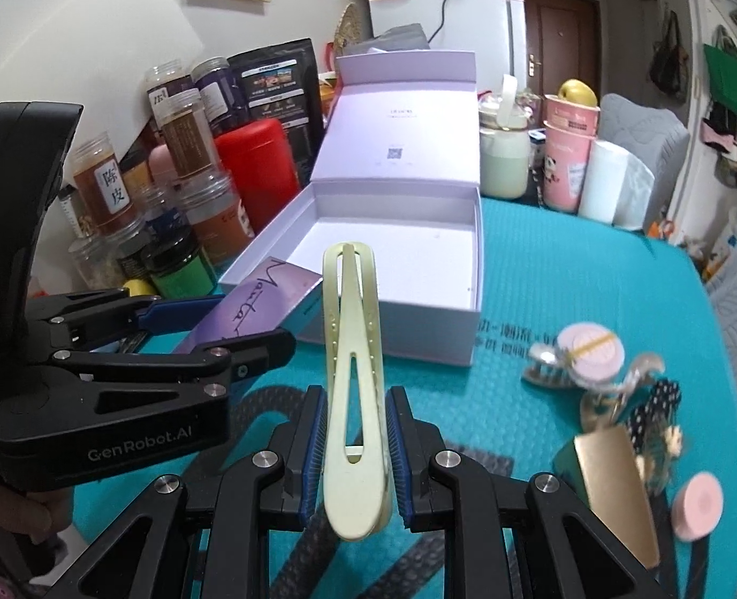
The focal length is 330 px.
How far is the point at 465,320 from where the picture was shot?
22.2 cm

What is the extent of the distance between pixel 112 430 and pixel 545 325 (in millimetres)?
311

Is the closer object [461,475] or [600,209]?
[461,475]

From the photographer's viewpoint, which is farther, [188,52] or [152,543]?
[188,52]

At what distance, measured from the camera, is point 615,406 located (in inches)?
7.07

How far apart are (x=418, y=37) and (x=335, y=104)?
0.287 meters

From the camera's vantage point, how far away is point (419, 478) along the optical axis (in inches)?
2.67

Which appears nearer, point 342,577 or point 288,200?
point 342,577

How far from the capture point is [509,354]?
0.253m

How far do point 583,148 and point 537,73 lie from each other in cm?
360.5

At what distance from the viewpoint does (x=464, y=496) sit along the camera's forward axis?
0.060m

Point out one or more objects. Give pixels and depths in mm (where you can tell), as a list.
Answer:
- purple box [256, 307]: 164 mm
- lavender box [411, 328]: 240 mm
- long cream hair clip [352, 371]
- pink round case [698, 505]
- gold box [615, 484]

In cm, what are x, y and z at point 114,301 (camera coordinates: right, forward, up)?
(-14.1, 14.5, 0.0)

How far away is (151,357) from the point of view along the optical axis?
95 mm

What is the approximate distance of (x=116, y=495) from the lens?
17.1cm

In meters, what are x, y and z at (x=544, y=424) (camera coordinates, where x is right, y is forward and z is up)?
(0.128, 0.203, -0.090)

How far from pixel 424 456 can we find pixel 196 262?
331 mm

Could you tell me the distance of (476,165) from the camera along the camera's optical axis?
1.228ft
